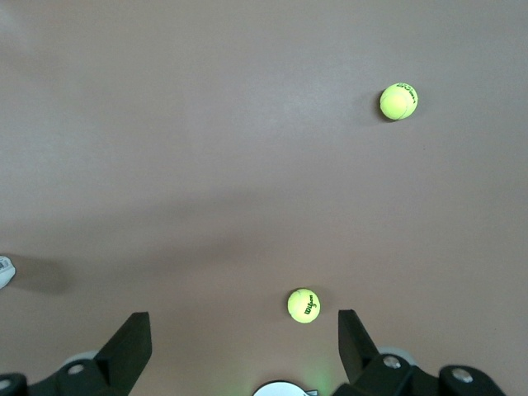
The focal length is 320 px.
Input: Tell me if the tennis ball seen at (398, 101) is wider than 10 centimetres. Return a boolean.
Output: False
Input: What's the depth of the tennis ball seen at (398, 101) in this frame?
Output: Roughly 58.6 centimetres
